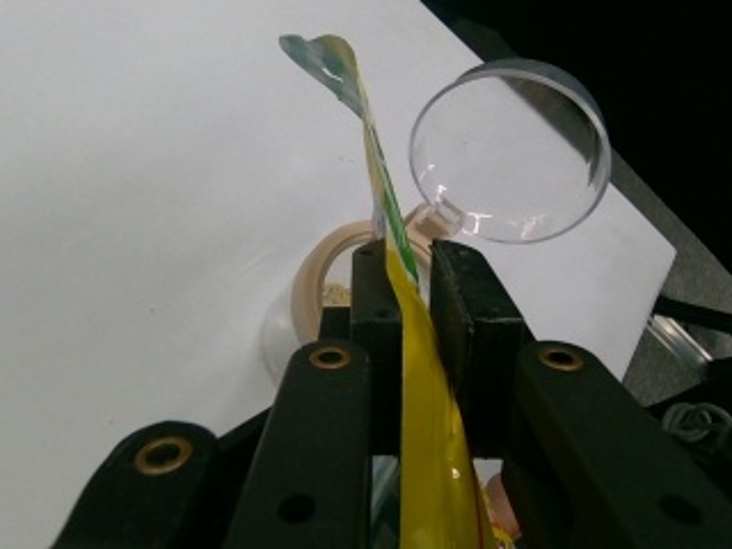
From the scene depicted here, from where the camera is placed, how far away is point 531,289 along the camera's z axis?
37.6 cm

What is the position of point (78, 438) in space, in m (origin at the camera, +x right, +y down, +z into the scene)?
(-0.139, 0.079, 0.238)

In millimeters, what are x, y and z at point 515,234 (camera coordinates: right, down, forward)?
(66, -18, 220)

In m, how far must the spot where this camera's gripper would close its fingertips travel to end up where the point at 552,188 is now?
0.12

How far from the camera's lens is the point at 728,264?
1.19m

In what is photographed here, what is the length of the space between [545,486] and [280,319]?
239 millimetres

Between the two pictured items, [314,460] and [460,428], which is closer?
[314,460]

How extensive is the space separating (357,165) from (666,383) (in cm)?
143.1

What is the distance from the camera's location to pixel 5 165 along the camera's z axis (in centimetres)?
26.5

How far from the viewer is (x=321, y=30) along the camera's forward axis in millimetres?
382

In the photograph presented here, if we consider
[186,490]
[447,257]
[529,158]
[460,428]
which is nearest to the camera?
[186,490]

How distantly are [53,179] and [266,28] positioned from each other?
186mm

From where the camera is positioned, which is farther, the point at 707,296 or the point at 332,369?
the point at 707,296

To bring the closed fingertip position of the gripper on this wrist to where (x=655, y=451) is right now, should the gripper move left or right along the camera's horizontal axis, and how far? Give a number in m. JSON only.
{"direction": "right", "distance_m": 0.024}

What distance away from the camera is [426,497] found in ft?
0.23

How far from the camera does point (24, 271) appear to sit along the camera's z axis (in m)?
0.25

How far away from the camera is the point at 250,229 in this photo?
1.006 ft

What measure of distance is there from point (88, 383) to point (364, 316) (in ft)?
0.72

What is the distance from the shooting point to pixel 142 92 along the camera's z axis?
12.18 inches

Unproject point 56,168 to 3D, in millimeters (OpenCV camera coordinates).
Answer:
(-173, -59, 275)

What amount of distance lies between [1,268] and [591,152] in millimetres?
280

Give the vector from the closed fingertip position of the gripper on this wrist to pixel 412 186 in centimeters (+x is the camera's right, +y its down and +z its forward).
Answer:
(2.5, -6.7, 25.3)

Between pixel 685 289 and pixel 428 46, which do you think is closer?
pixel 428 46

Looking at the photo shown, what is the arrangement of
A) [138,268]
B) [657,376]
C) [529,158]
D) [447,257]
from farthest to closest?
[657,376], [138,268], [529,158], [447,257]

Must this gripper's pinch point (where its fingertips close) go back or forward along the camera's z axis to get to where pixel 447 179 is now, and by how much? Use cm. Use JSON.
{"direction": "forward", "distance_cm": 10.9}

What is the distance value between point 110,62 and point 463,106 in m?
0.24

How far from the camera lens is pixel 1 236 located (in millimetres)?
253
